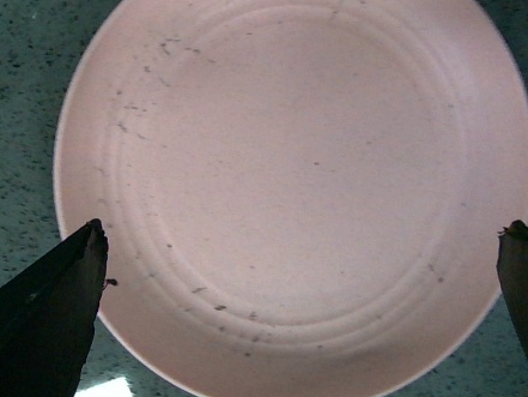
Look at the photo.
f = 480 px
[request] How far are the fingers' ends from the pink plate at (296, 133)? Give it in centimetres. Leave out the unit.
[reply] 14.0
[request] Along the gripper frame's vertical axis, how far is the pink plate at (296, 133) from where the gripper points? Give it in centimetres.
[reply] down 4.9
